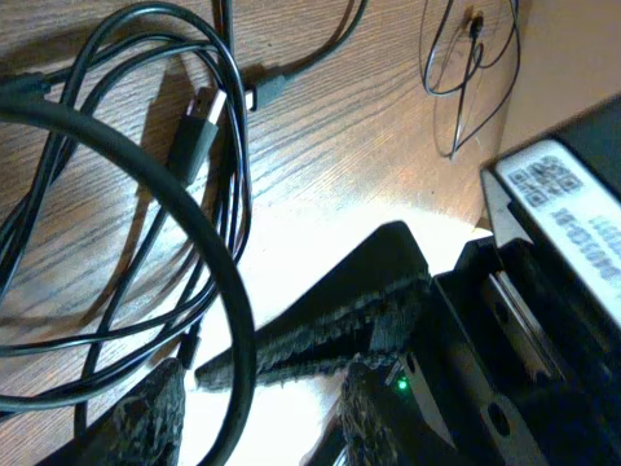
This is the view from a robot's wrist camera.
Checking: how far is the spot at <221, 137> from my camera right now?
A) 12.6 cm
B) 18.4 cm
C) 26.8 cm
B) 18.4 cm
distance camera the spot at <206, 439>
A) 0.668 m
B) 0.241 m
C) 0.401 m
B) 0.241 m
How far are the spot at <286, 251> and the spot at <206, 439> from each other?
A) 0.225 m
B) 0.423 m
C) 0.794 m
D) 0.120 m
D) 0.120 m
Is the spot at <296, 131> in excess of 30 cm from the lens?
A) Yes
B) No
B) No
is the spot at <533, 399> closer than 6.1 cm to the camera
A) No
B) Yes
A) No
